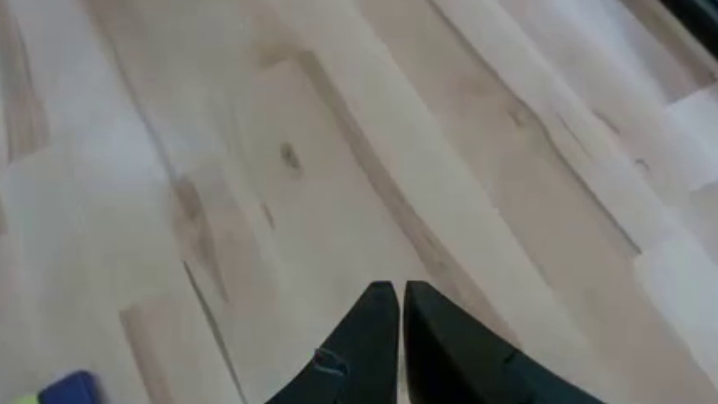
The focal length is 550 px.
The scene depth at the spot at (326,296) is 30.7 cm.
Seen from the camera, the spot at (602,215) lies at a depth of 32.0 cm.
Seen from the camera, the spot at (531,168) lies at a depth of 33.4 cm.
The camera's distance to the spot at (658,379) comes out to 28.2 cm.
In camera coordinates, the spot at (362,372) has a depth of 6.8 cm.
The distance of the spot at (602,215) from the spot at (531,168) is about 4.9 cm.
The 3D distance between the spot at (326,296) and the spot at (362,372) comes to 24.1 cm.
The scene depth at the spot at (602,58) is 36.5 cm.
